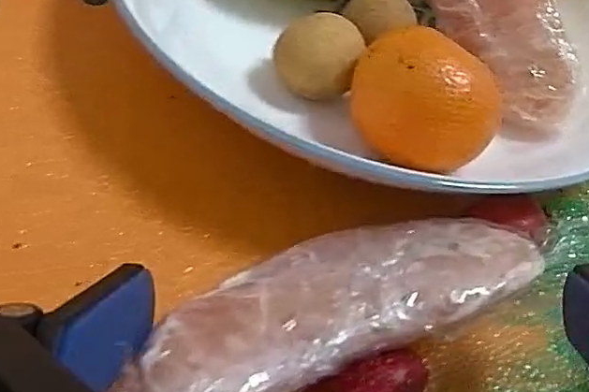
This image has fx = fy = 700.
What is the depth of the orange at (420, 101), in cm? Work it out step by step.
True size ~ 4.2 cm
Edge pixels: (359, 59), (485, 146)
Size in pixels = sqrt((485 - 359)**2 + (146 - 59)**2) = 153 px
Depth = focal length * true size / size in pixels = 700 * 4.2 / 153 = 19.2 cm
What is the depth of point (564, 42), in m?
0.22
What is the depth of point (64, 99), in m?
0.20
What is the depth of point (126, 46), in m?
0.22
